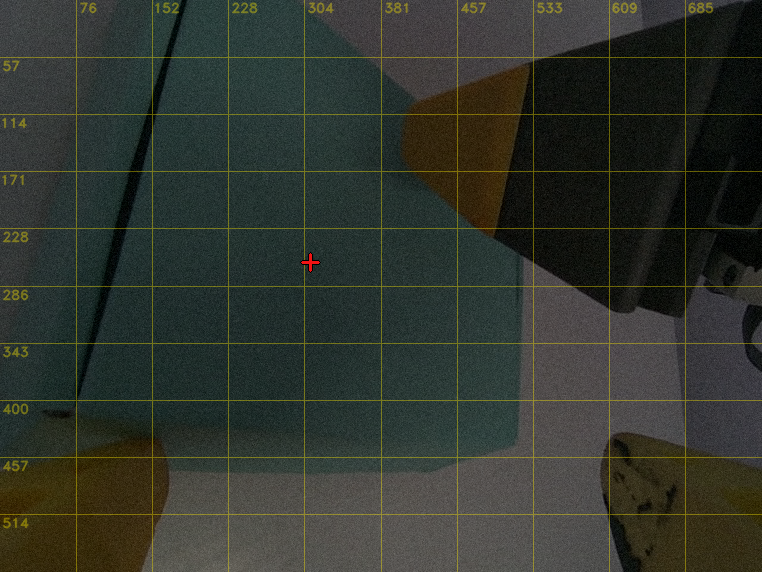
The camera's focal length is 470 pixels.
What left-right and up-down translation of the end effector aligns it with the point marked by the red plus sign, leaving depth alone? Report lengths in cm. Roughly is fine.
2 centimeters to the left, then 3 centimeters up.
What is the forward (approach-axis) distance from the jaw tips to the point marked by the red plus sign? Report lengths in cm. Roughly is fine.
~4 centimeters.
